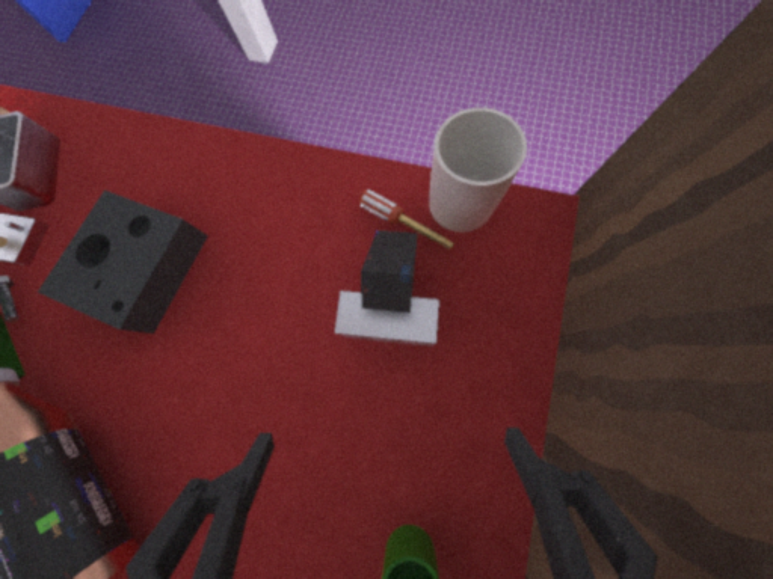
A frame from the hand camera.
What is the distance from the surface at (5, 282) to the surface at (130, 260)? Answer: 18 cm.
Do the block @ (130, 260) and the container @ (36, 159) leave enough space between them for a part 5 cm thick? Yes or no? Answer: Yes.
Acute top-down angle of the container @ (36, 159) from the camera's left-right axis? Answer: 79°.
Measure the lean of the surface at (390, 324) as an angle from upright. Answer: 90°.
